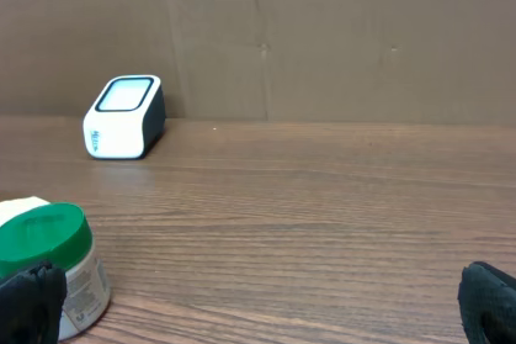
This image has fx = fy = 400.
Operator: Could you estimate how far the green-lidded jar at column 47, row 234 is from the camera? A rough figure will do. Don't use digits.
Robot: twenty-nine centimetres
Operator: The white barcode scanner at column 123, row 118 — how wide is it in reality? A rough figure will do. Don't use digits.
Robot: eleven centimetres
